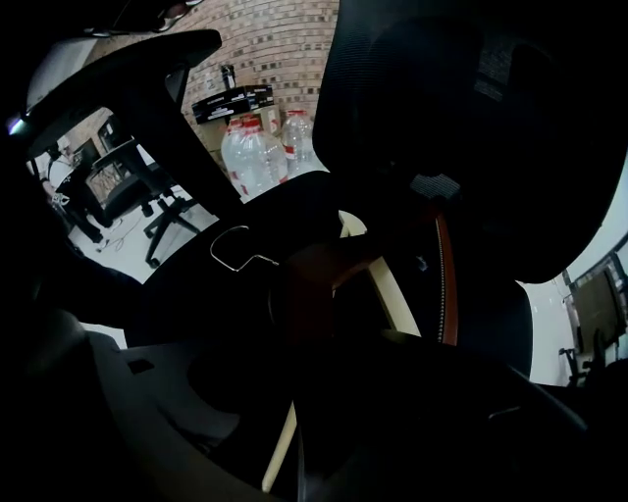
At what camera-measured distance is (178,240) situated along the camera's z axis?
128.7 centimetres

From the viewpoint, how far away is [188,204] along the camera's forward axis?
1.253 meters

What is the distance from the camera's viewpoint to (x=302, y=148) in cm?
149.9

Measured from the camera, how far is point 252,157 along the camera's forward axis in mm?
978

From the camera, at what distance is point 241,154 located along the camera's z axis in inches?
38.47

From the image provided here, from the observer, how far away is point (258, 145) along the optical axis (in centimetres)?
94.9

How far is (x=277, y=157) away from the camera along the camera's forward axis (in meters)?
1.106

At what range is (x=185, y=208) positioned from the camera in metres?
1.236
